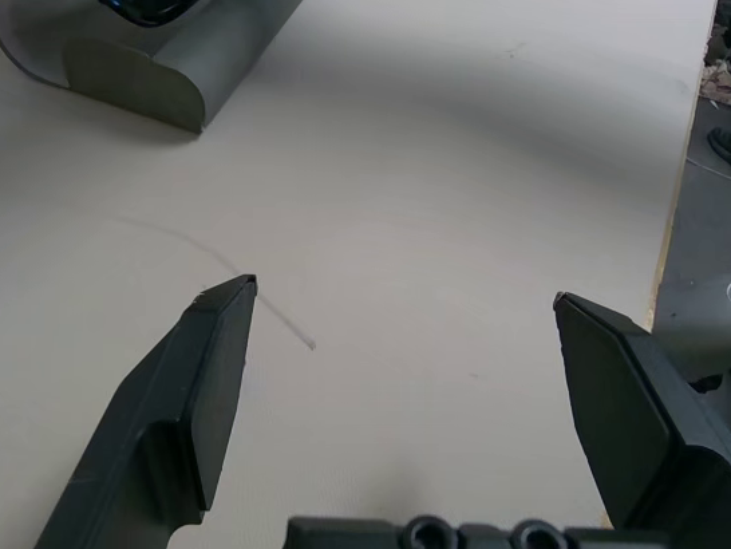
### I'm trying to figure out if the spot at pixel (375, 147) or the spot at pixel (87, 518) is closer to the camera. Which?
The spot at pixel (87, 518)

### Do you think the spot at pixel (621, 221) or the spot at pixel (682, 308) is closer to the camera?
The spot at pixel (621, 221)

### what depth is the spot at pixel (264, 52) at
26.4 cm

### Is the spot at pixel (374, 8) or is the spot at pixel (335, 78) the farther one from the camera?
The spot at pixel (374, 8)

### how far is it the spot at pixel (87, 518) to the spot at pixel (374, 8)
31.7 cm

